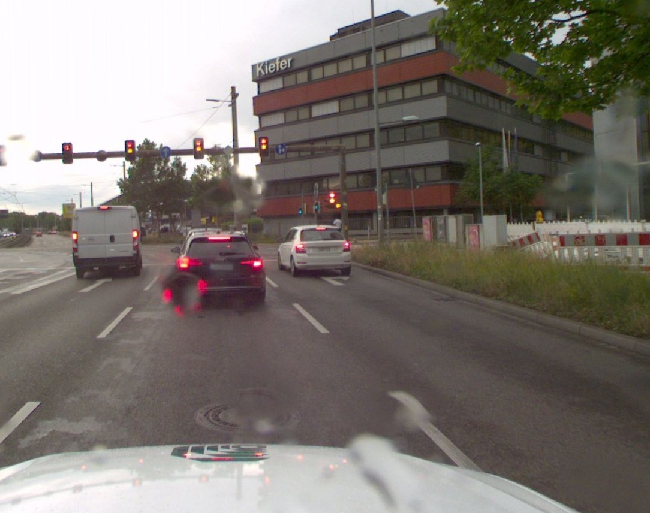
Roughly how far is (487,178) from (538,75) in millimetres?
41599

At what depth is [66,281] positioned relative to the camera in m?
15.9

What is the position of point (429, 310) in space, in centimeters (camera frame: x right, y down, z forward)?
(160, 87, 1027)

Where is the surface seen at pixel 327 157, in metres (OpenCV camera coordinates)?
(-0.20, -10.29, 61.97)

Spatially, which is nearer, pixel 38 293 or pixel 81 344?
pixel 81 344

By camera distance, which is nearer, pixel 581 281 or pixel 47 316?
pixel 47 316

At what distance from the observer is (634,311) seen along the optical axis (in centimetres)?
821

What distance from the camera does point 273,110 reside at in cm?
6580

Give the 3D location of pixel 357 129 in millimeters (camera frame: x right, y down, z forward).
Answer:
(2742, -12679, 59925)

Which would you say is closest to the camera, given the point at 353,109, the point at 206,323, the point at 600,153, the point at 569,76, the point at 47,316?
the point at 206,323

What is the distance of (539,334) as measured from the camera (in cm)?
824

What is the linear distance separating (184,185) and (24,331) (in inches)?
2017

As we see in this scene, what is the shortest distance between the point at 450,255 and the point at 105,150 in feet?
62.8

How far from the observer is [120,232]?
17.0 metres

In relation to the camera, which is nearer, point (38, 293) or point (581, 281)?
point (581, 281)

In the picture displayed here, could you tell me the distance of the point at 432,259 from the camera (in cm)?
1612

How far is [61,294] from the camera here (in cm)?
1246

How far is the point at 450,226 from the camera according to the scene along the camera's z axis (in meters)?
20.9

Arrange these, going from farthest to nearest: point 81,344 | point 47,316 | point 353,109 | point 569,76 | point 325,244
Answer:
1. point 353,109
2. point 325,244
3. point 569,76
4. point 47,316
5. point 81,344

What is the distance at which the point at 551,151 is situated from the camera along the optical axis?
78.2m

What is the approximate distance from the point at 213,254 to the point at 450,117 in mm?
48085

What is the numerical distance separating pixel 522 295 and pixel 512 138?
46.6 meters

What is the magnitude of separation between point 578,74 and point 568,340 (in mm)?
5357
